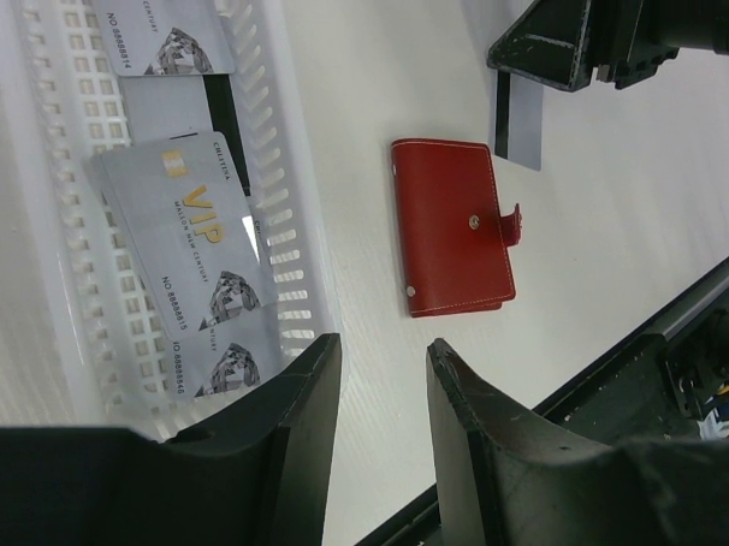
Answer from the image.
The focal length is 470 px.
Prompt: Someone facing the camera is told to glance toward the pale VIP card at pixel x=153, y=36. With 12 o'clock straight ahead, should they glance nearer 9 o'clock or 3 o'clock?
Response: 3 o'clock

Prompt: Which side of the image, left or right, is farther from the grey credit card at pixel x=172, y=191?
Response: right

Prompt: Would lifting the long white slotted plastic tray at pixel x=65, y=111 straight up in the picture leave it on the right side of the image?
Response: no

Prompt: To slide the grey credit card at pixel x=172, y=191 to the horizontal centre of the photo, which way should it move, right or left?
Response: right

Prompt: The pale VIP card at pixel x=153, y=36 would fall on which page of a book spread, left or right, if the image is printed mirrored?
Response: right

